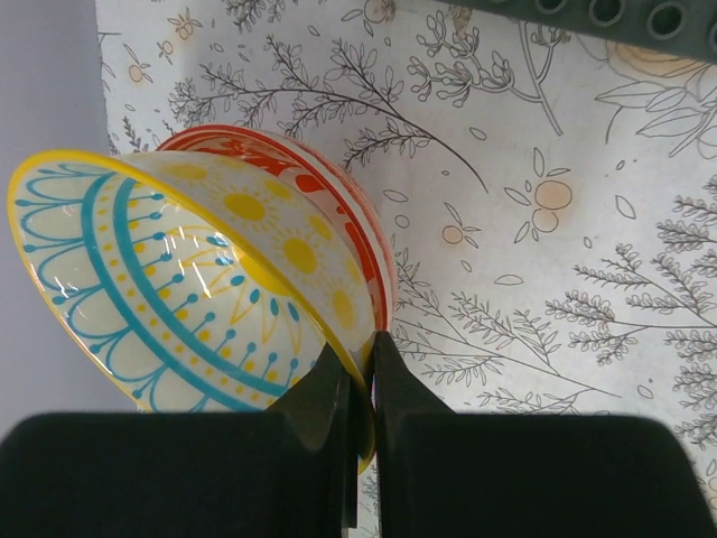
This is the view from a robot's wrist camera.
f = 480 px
lens-to-surface at (x=701, y=137) distance	145 mm
distance between the surface at (x=338, y=308) and the surface at (x=342, y=77)	116 mm
lens-to-surface at (x=476, y=268) distance	198 mm
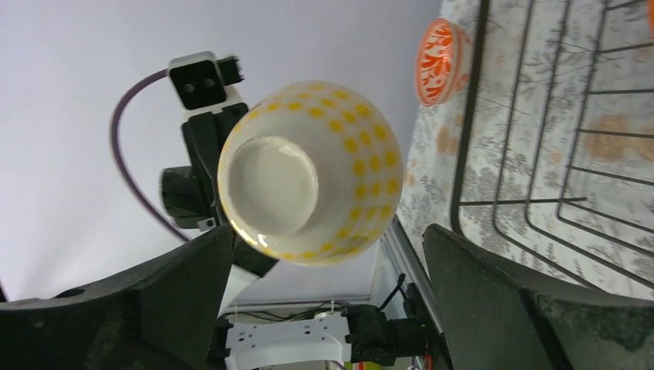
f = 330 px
lens-to-surface at (x=93, y=317) distance	62 mm
distance between the surface at (x=190, y=137) and the surface at (x=230, y=149)	118 mm
lens-to-surface at (x=473, y=213) distance	456 mm
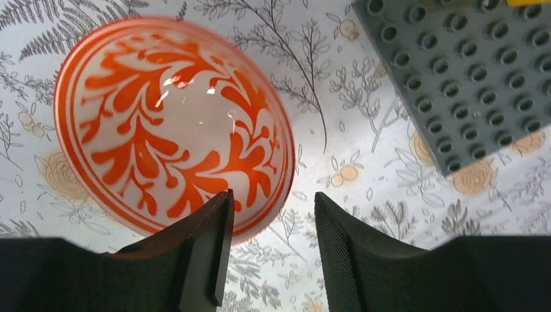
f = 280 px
lens-to-surface at (x=360, y=49) distance	163 mm
distance between the surface at (x=360, y=49) and the surface at (x=414, y=44)	29 mm
lens-to-surface at (x=215, y=123) distance	172 mm
